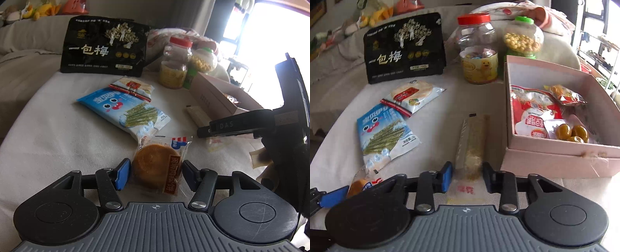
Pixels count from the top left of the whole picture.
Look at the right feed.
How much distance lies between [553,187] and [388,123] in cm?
22.9

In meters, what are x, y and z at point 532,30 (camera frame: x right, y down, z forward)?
(0.129, -0.197, 0.211)

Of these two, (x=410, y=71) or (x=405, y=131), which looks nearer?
(x=405, y=131)

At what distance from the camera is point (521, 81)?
0.257 metres

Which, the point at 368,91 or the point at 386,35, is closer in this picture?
the point at 386,35

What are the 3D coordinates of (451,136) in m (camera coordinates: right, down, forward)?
(-0.022, 0.008, 0.206)

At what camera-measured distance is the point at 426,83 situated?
0.279 metres

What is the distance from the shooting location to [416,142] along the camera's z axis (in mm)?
191

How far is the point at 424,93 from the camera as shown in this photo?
25.0cm

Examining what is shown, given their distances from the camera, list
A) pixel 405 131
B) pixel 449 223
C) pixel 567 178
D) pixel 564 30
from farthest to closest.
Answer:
pixel 564 30
pixel 405 131
pixel 567 178
pixel 449 223

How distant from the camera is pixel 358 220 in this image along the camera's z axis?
38mm

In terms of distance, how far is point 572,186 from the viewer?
0.136 meters

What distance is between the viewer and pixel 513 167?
0.466 ft

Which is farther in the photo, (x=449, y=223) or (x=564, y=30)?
(x=564, y=30)

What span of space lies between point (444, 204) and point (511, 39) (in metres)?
0.299

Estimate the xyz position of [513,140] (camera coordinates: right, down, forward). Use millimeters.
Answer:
(38, 8, 114)

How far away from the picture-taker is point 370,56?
301mm

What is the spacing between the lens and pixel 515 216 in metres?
0.052

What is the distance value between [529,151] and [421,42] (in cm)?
33.4

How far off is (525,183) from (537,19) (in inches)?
14.43

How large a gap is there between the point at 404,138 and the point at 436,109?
0.280ft

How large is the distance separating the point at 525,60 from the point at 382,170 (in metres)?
0.296

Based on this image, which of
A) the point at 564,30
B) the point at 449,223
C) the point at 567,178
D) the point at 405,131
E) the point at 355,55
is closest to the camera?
the point at 449,223
